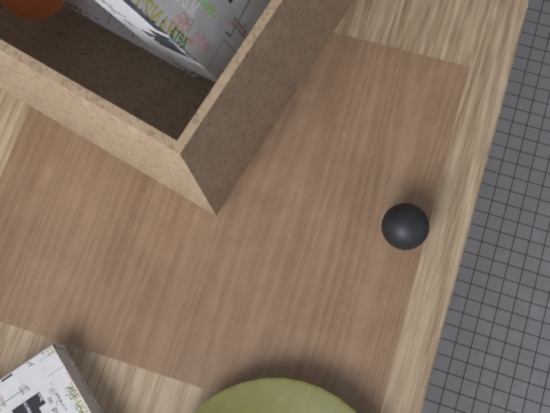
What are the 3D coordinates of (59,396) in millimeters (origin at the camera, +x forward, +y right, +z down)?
(496, -171, 151)

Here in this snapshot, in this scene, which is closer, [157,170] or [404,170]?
[157,170]

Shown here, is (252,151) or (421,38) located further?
(421,38)

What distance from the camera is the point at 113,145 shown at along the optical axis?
0.517m

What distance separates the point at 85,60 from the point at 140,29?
17.5cm

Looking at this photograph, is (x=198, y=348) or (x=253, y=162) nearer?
(x=198, y=348)

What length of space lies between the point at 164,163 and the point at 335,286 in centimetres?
18.3

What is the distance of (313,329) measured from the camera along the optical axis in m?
0.526

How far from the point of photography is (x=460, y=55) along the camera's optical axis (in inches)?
22.86

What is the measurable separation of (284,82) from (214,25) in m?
0.101

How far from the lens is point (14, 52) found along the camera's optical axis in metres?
0.410

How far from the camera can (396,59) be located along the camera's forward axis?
582 mm

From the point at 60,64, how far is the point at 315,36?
24.5 centimetres

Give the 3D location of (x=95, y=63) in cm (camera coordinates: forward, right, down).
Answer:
(59.1, -17.0, -13.6)

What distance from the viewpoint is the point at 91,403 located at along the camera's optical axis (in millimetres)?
511

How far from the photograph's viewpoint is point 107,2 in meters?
0.401

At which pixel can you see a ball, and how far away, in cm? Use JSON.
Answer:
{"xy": [405, 226], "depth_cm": 50.4}

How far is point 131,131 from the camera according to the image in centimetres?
41.0
